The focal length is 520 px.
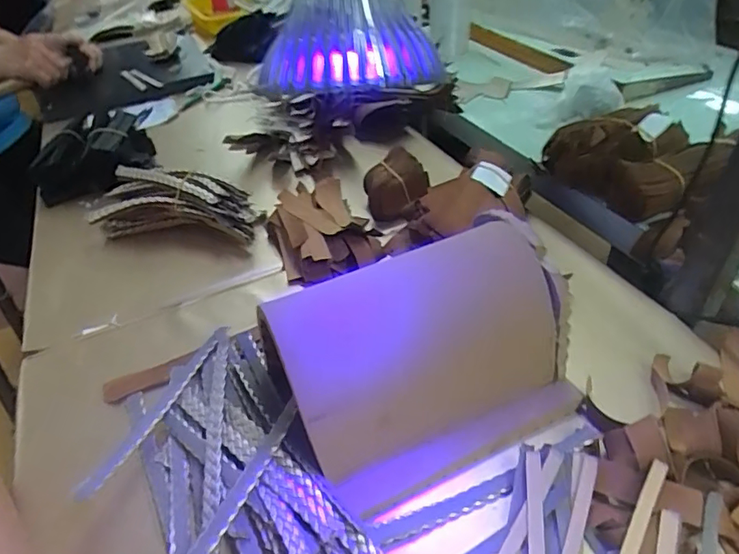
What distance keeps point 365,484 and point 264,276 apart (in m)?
0.258

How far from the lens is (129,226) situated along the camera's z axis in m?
0.599

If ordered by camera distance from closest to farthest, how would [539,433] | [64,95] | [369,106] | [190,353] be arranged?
[539,433], [190,353], [369,106], [64,95]

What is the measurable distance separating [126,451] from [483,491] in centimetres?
24.2

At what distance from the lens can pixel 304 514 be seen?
1.019 ft

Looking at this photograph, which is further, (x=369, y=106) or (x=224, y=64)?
(x=224, y=64)

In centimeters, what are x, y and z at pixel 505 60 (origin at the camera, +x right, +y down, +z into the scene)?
(20.4, -32.6, 77.8)

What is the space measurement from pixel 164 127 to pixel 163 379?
1.706ft

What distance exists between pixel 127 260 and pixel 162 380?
0.211 metres

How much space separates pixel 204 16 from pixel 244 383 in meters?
1.105

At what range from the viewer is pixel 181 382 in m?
0.409

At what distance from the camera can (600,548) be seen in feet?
1.012

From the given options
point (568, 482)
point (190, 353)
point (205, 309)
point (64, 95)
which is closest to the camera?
point (568, 482)

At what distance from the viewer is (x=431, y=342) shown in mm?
387

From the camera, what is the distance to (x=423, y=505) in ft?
1.102

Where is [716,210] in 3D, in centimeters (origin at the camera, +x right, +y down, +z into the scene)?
(25.9, -5.0, 38.7)

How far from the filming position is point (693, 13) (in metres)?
0.804

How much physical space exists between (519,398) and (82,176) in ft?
1.954

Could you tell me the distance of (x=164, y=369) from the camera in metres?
0.434

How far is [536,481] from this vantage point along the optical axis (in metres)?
0.325

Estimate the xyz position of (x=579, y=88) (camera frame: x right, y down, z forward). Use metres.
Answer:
(0.258, -0.232, 0.636)

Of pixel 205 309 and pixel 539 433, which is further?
pixel 205 309

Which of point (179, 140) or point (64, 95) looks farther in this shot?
point (64, 95)
